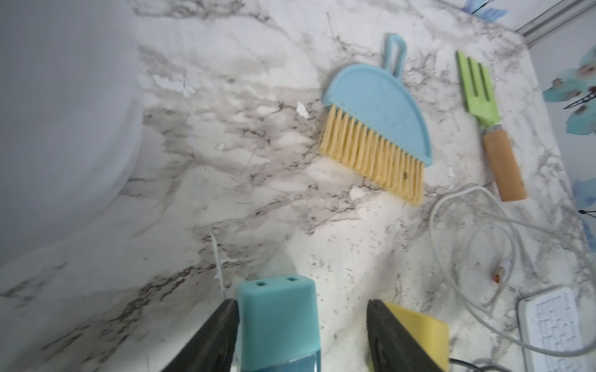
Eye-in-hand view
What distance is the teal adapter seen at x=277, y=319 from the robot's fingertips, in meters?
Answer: 0.012 meters
